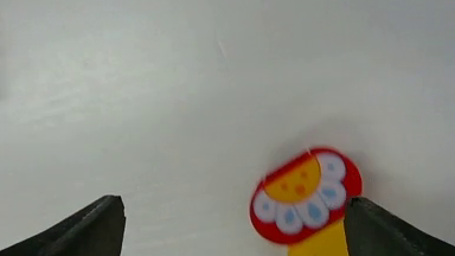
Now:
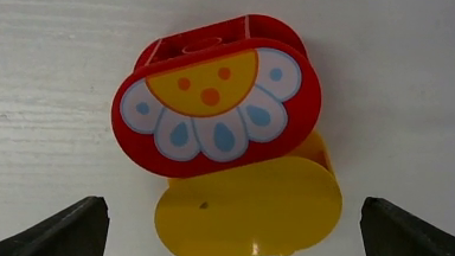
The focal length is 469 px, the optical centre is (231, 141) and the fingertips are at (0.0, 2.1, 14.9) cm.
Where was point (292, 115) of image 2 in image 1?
[347, 188]
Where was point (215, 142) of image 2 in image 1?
[310, 216]
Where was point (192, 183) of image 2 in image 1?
[303, 246]
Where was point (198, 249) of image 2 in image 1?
out of view
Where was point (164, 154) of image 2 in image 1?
[283, 232]
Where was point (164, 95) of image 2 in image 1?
[275, 195]
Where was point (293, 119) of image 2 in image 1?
[348, 190]
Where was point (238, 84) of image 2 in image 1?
[313, 178]
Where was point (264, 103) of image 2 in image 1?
[330, 185]
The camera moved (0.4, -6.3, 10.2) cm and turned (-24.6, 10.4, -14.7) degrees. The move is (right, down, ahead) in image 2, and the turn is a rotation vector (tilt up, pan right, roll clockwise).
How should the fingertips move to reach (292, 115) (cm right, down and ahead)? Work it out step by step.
Match in image 1: (347, 188)
Lens distortion: small
Corrected for the turn = (347, 188) rotated by (24.6, -10.4, 14.7) degrees = (273, 2)
Shift in y = 2 - 115 = -113 px
Pixels from centre = 2 - 141 = -139 px
Depth = (focal length * move down - pixels from centre * move ahead) / shift = (469 * (-6.3) - (-139) * 10.2) / (-113) = (-2954.7 - (-1417.8)) / (-113) = -1536.9 / (-113) = 13.6 cm
Right of the camera = (x - centre x) * depth / focal length = (292 - 231) * 13.6 / 469 = 1.8 cm
Down from the camera = (y - centre y) * depth / focal length = (115 - 141) * 13.6 / 469 = -0.8 cm
From the fingertips = (right, down, depth) - fingertips = (1.8, -0.8, 13.6) - (0.0, 2.1, 14.9) = (1.8, -2.9, -1.3) cm
Between the fingers? no
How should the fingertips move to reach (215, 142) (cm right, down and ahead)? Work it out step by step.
Match in image 1: (310, 216)
Lens distortion: small
Corrected for the turn = (310, 216) rotated by (24.6, -10.4, 14.7) degrees = (229, 20)
Shift in y = 20 - 142 = -122 px
Pixels from centre = 20 - 141 = -121 px
Depth = (focal length * move down - pixels from centre * move ahead) / shift = (469 * (-6.3) - (-121) * 10.2) / (-122) = (-2954.7 - (-1234.2)) / (-122) = -1720.5 / (-122) = 14.1 cm
Right of the camera = (x - centre x) * depth / focal length = (215 - 231) * 14.1 / 469 = -0.5 cm
Down from the camera = (y - centre y) * depth / focal length = (142 - 141) * 14.1 / 469 = 0.0 cm
From the fingertips = (right, down, depth) - fingertips = (-0.5, 0.0, 14.1) - (0.0, 2.1, 14.9) = (-0.5, -2.1, -0.8) cm
Between the fingers? no
